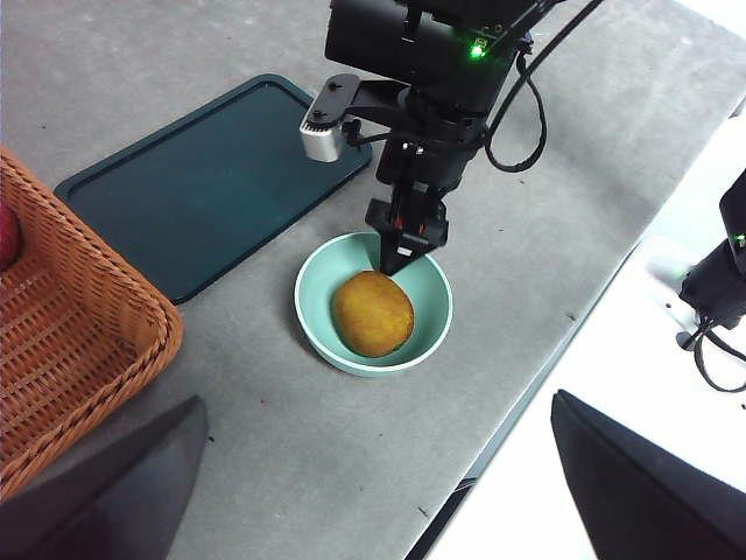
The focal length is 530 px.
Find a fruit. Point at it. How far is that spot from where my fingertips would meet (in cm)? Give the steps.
Where the fingertips would meet: at (386, 408), depth ≈ 12.3 cm
Fruit: at (371, 313), depth ≈ 40.7 cm
Ahead = object depth - fingertip depth = 40.7 - 12.3 = 28.4 cm
Right of the fingertips ≈ -0.9 cm
Down from the fingertips ≈ -0.5 cm
Straight-line distance = √(ahead² + right² + down²) = √(28.4² + (-0.9)² + (-0.5)²) = 28.4 cm
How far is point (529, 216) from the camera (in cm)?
53.7
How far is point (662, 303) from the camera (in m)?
0.500
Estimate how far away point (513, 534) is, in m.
0.376
